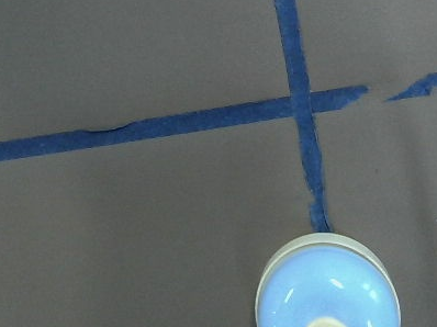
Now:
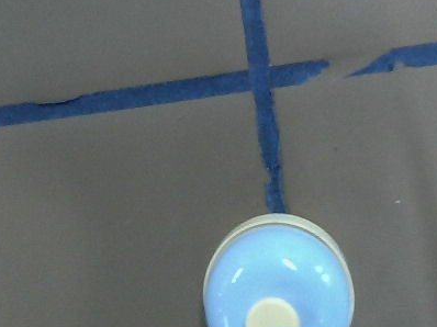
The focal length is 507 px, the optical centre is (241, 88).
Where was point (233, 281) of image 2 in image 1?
[286, 300]
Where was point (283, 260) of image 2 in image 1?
[333, 280]
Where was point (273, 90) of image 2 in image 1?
[315, 115]
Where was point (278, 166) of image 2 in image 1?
[321, 187]
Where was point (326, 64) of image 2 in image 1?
[365, 89]
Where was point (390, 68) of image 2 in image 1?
[427, 93]
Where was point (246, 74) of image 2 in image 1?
[288, 100]
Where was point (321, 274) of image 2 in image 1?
[368, 292]
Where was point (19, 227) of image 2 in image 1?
[74, 249]
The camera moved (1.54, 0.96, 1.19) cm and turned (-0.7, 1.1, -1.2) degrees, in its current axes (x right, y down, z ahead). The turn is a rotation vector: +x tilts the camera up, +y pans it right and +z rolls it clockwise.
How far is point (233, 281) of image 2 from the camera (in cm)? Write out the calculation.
Match in image 1: (286, 300)
Lens distortion: small
Corrected for the turn = (286, 300) rotated by (0.7, -1.1, 1.2) degrees = (272, 293)
Parallax in x = 272 - 233 = 39 px
Pixels from centre = 272 - 241 = 31 px
Depth = (focal length · move right - pixels from centre · move ahead) / parallax = (507 · 1.54 - 31 · 1.19) / 39 = (780.78 - 36.89) / 39 = 743.89 / 39 = 19.1 cm
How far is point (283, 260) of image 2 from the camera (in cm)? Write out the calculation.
Match in image 1: (333, 280)
Lens distortion: small
Corrected for the turn = (333, 280) rotated by (0.7, -1.1, 1.2) degrees = (319, 274)
Parallax in x = 319 - 283 = 36 px
Pixels from centre = 319 - 241 = 78 px
Depth = (focal length · move right - pixels from centre · move ahead) / parallax = (507 · 1.54 - 78 · 1.19) / 36 = (780.78 - 92.82) / 36 = 687.96 / 36 = 19.1 cm
